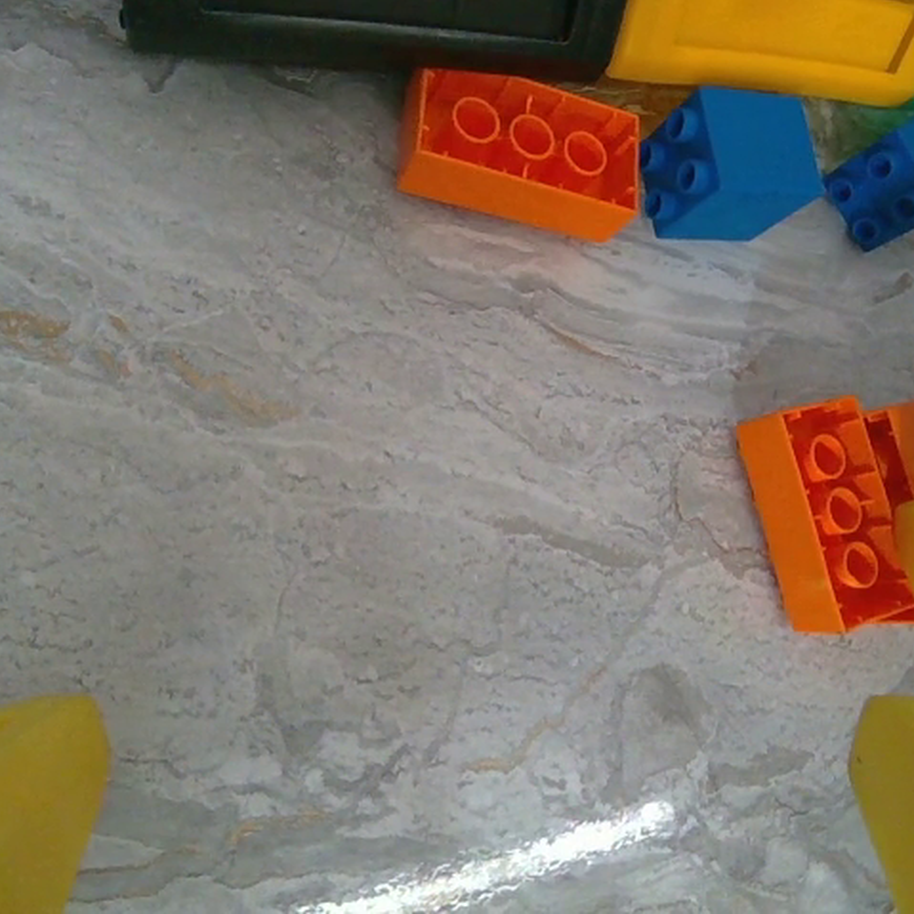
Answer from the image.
> If you walked around to the far side and faced the camera, would the smaller blue plastic brick seen at (905, 180) be on your left or right relative to the larger blue plastic brick seen at (727, 165)?
Left
> Which direction word would guide someone correctly about where the smaller blue plastic brick seen at (905, 180) is relative to the orange-red rectangular plastic brick seen at (527, 151), right or left?
Right
> To shift a zoomed-in viewing window from the orange-red rectangular plastic brick seen at (527, 151) over to the larger blue plastic brick seen at (727, 165), would the window move left or right?
Right
